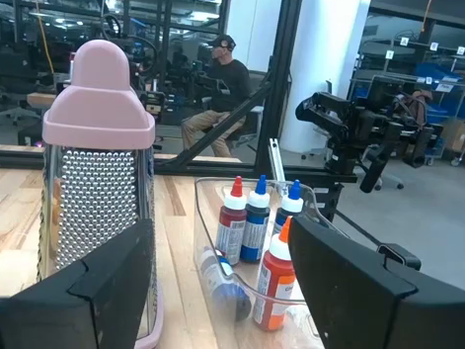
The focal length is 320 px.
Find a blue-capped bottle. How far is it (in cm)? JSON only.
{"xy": [257, 209], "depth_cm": 42.2}
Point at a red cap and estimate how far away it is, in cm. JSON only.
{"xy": [237, 187], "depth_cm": 41.6}
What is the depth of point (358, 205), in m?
2.850
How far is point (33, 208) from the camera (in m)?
0.526
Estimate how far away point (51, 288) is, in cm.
6.0
